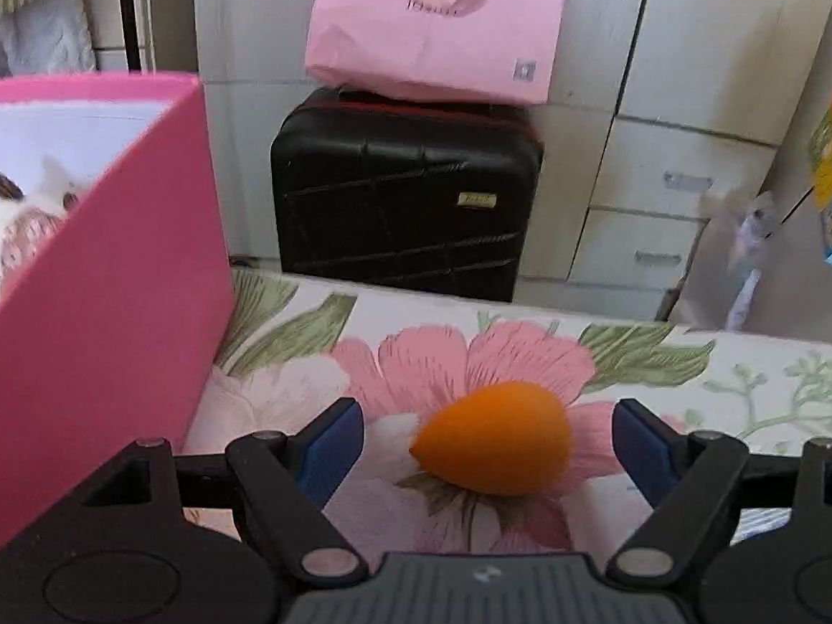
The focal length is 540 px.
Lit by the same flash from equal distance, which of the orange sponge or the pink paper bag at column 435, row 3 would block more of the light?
the pink paper bag
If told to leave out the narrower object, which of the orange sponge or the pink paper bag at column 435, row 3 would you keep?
the pink paper bag
